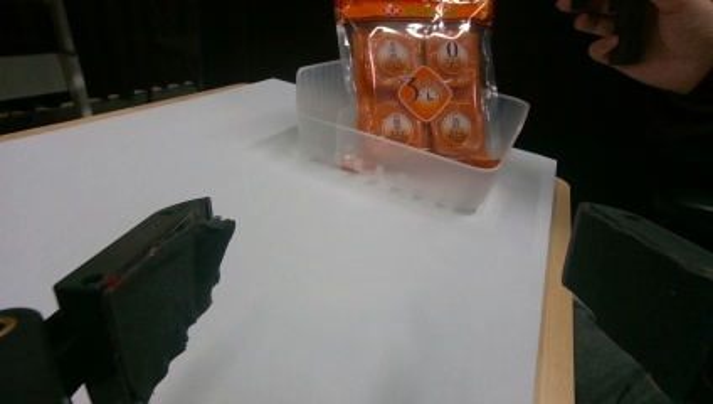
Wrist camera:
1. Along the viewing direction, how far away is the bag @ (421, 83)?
0.388 meters
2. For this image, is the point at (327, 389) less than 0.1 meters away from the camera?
no
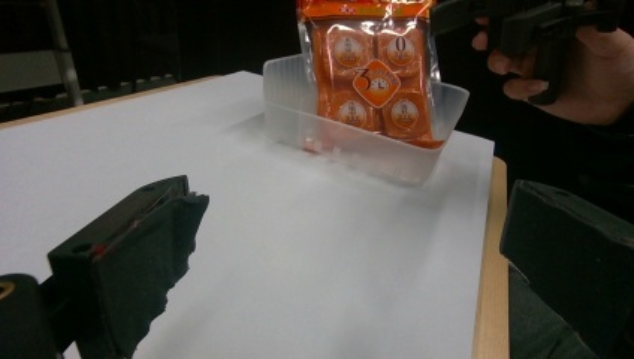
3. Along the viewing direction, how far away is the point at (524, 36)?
0.215 meters
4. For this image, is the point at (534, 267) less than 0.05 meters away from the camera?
no
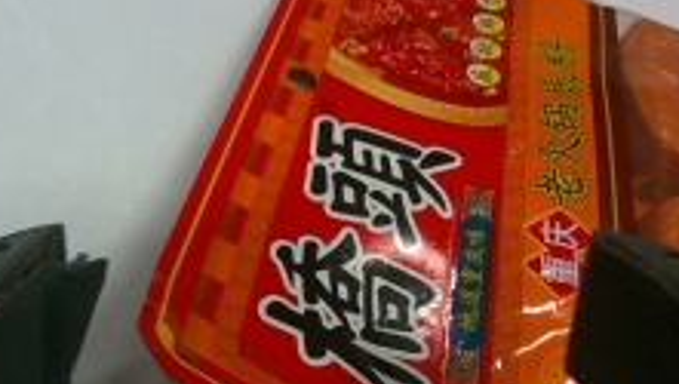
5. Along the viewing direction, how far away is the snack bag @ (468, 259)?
0.137 meters
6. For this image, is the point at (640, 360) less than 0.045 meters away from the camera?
no
